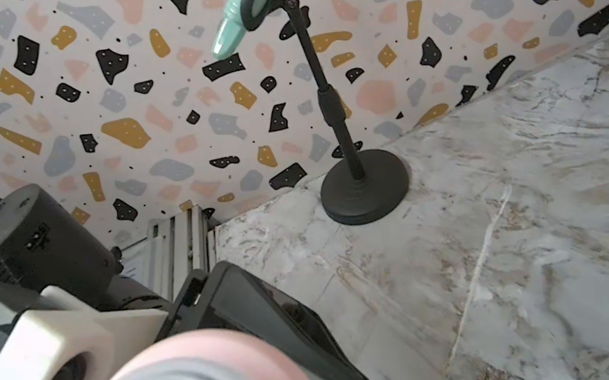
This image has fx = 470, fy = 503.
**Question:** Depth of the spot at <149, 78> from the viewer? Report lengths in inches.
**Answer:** 24.1 inches.

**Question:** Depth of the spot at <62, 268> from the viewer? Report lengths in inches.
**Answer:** 9.0 inches.

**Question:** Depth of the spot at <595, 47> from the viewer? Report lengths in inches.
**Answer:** 24.6 inches.

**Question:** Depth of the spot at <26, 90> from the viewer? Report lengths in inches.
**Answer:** 23.1 inches.

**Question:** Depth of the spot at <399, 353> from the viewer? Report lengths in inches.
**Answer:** 17.7 inches.

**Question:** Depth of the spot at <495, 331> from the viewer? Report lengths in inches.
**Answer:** 16.8 inches.

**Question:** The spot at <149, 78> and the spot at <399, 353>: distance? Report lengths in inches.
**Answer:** 17.2 inches.

